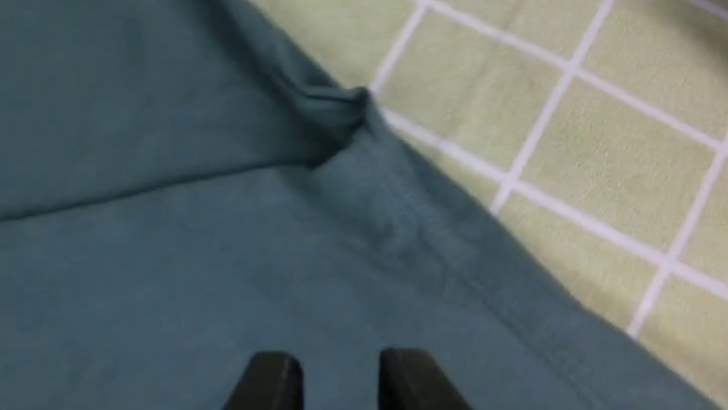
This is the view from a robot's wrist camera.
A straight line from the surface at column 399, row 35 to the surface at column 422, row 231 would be 6.3 cm long.
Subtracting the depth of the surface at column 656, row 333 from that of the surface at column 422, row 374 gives -14.9 cm.
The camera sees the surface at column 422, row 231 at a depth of 24.5 cm.
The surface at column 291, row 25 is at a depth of 27.0 cm.
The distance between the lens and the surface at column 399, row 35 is 27.1 cm.
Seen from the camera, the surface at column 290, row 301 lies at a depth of 24.4 cm.
